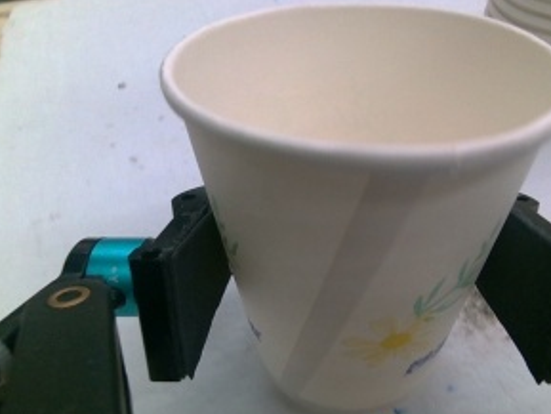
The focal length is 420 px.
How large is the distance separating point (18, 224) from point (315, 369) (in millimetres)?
143

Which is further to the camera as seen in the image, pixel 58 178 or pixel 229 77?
pixel 58 178

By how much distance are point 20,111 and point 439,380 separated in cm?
23.6

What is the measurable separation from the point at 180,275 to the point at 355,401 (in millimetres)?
49

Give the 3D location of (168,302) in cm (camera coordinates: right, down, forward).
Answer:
(-1.9, 1.7, 7.6)

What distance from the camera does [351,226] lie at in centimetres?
6.7

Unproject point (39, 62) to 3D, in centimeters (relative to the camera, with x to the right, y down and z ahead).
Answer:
(-14.3, -8.8, 26.6)

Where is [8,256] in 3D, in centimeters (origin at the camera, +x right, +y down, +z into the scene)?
(-9.9, 1.8, 16.2)

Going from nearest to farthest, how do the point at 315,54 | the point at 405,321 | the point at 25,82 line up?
the point at 405,321 → the point at 315,54 → the point at 25,82

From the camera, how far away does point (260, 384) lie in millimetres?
120

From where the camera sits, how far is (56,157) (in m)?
0.20

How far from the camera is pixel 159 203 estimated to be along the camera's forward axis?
0.569ft

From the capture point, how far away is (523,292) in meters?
0.08

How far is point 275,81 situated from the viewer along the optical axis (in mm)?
94

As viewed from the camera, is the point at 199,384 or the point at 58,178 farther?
the point at 58,178

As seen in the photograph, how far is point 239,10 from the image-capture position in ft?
0.96

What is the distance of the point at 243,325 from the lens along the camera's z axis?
133 mm

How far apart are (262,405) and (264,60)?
0.300 ft

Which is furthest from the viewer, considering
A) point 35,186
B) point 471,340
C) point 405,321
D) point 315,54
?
point 35,186

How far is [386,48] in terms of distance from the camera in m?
0.10

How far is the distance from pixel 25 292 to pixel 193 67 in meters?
0.12

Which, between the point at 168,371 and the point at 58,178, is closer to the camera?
the point at 168,371

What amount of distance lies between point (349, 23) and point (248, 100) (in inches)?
1.19
